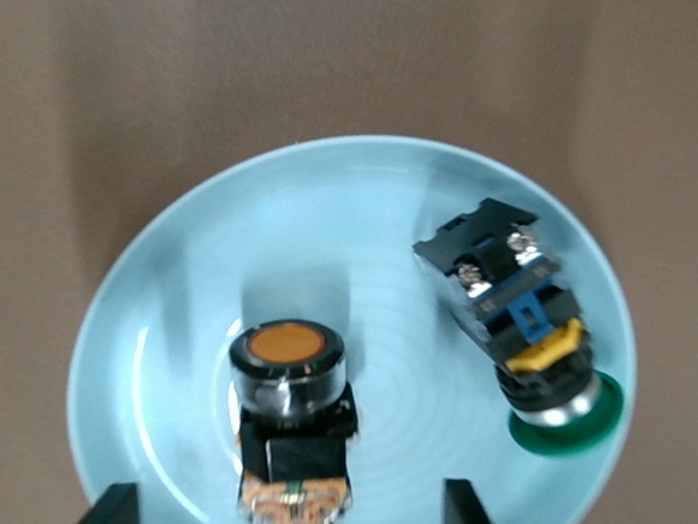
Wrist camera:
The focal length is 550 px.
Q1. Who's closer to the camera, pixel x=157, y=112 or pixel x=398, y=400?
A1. pixel x=157, y=112

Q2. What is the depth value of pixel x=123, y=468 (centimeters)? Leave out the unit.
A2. 18.4

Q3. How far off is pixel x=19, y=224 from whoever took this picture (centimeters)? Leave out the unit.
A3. 16.5

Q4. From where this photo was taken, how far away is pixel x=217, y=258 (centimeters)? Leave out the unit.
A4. 17.2

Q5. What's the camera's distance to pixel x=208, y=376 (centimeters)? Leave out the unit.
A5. 18.5

